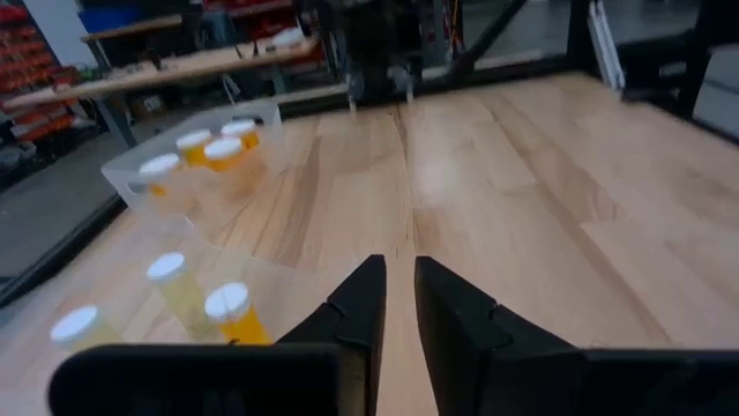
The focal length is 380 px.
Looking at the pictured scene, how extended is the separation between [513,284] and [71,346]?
293 millimetres

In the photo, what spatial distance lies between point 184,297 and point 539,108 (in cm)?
53.5

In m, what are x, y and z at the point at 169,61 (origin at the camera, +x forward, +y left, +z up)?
(2.648, 1.452, 1.074)

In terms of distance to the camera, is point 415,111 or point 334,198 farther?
point 415,111

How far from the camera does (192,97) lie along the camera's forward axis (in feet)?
11.850

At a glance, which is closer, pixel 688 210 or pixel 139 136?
pixel 688 210

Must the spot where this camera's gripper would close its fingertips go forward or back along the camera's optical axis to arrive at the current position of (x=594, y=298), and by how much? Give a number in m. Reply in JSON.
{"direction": "forward", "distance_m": 0.150}

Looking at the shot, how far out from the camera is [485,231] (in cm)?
34.0

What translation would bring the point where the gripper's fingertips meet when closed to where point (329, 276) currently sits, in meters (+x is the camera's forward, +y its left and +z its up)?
(0.212, 0.047, -0.036)

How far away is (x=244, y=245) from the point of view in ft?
1.260

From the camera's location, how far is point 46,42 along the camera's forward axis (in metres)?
3.494

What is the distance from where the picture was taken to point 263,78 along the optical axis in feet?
10.756

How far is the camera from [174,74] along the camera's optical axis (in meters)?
2.146

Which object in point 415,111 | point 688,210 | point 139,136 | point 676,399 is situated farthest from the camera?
point 139,136

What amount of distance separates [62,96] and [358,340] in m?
2.966

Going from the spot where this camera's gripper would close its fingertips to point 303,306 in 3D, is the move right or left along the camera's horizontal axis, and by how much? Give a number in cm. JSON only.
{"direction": "left", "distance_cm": 6.5}

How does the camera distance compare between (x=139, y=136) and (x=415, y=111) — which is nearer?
(x=415, y=111)

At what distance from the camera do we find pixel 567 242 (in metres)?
0.310

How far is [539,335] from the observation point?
0.062 metres

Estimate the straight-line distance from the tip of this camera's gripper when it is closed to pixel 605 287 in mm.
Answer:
223

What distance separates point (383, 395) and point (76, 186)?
3.905 metres

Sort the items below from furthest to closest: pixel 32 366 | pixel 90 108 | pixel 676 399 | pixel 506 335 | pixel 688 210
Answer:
1. pixel 90 108
2. pixel 688 210
3. pixel 32 366
4. pixel 506 335
5. pixel 676 399

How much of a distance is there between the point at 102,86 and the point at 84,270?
92.12 inches

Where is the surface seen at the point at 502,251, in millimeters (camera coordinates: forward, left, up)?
(314, -110, -33)

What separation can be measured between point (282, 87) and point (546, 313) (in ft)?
8.455

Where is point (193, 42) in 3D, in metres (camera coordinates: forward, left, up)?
(3.135, 1.513, 1.437)

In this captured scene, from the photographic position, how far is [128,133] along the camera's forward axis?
9.402 feet
